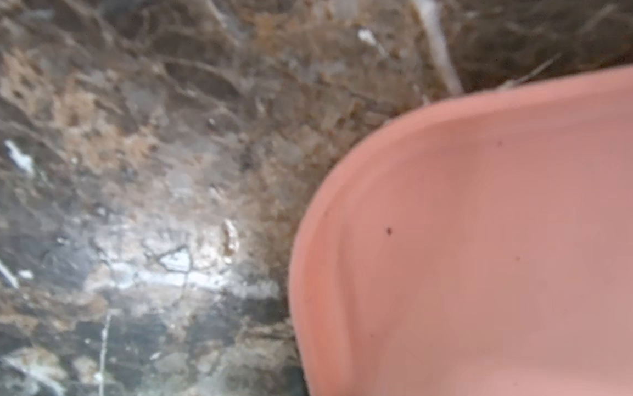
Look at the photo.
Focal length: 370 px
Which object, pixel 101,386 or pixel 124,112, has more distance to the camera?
pixel 101,386
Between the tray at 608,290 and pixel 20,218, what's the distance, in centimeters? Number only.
13.2
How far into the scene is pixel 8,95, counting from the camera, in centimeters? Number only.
7.5
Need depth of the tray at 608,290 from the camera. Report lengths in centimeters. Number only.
8.0
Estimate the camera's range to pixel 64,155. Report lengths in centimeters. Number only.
7.8
